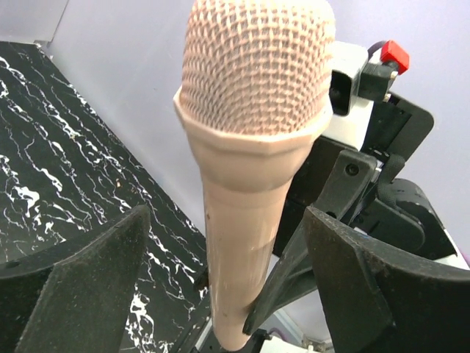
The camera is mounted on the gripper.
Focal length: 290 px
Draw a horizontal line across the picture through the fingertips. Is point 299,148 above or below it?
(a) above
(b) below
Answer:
a
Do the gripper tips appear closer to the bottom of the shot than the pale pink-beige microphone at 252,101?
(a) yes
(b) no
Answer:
a
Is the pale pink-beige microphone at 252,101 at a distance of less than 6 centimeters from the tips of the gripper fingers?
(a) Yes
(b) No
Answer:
b
